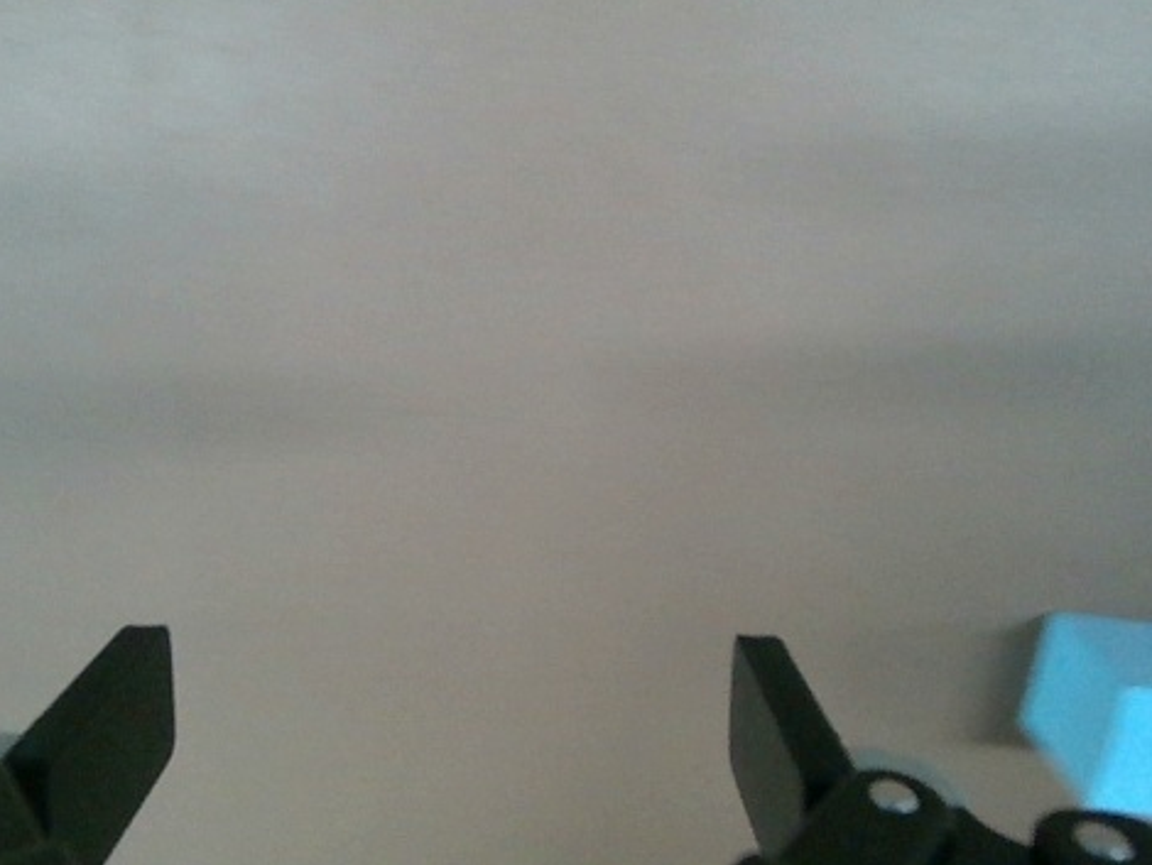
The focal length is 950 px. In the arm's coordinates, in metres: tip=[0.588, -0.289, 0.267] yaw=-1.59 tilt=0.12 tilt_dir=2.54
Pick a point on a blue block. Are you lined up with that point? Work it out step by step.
Blue block: at (1150, 724)
Going straight down, the gripper lands at: (528, 355)
Error right in the image ≈ 0.250 m
Error up in the image ≈ -0.138 m
Image right, in the arm's axes = (cos(yaw), sin(yaw)) = (cos(-1.59), sin(-1.59)) = (-0.019, -1.000)
Image up, in the arm's axes = (-sin(yaw), cos(yaw)) = (1.000, -0.019)
Move = error right × image right + error up × image up = 0.250 × (-0.019, -1.000) + (-0.138) × (1.000, -0.019) = (-0.143, -0.247) m
Target = tip + move = (0.588, -0.289) + (-0.143, -0.247) = (0.445, -0.536) m
Distance to move = √((-0.143)² + (-0.247)²) = 0.285 m
Lined up (within 0.02 m)? 0.285 ≥ 0.02, so no
